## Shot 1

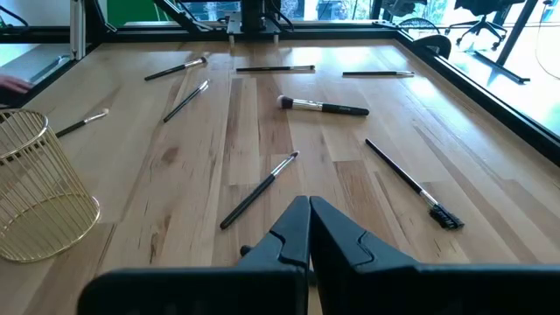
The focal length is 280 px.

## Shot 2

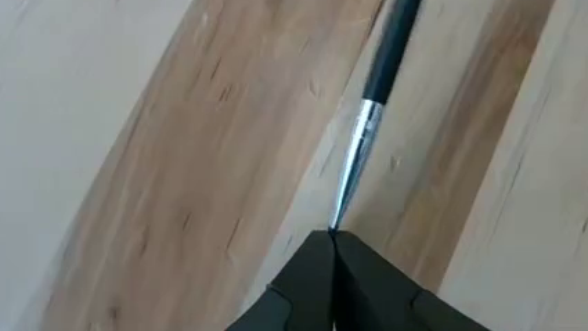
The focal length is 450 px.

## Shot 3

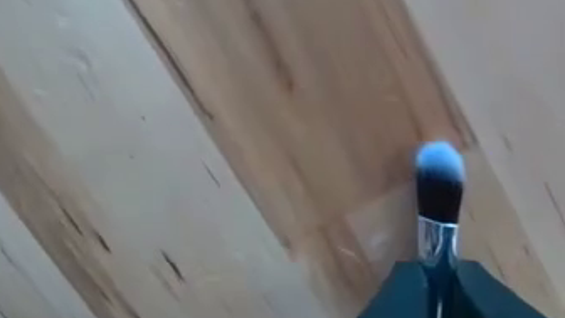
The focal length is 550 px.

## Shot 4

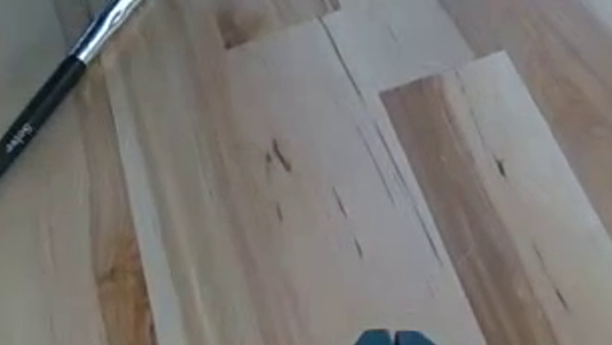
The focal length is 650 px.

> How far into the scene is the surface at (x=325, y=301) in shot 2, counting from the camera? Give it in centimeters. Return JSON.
{"answer_cm": 7.0}
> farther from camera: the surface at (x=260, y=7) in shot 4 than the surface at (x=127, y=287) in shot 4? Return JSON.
{"answer": true}
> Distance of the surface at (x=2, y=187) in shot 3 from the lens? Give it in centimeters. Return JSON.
{"answer_cm": 8.9}
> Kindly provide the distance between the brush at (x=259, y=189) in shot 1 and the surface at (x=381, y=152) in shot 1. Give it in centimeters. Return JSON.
{"answer_cm": 16.2}
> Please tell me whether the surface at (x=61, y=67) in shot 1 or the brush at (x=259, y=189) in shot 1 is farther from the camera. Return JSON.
{"answer": "surface at (x=61, y=67) in shot 1"}
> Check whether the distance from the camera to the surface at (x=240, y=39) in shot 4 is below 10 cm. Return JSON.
{"answer": false}
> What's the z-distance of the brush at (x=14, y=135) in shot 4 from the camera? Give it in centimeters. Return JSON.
{"answer_cm": 23.1}
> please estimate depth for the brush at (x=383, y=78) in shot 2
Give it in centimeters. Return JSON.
{"answer_cm": 11.7}
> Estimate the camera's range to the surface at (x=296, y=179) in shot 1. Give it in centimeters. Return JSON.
{"answer_cm": 32.0}
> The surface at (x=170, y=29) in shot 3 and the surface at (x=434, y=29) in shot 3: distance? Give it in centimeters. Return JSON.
{"answer_cm": 3.5}
